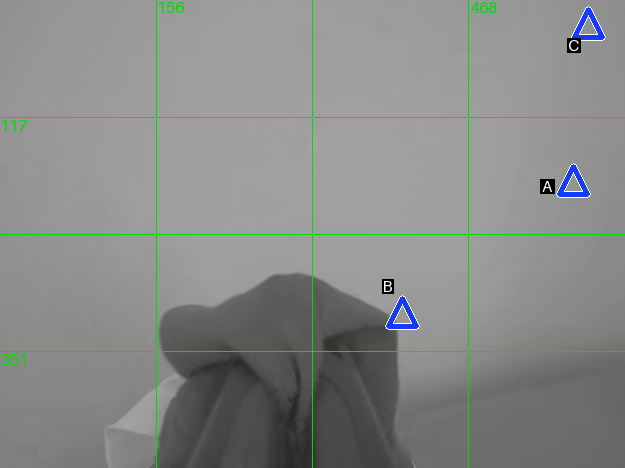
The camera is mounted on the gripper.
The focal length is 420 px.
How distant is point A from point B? 248 mm
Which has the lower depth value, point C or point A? point C
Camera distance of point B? 488 mm
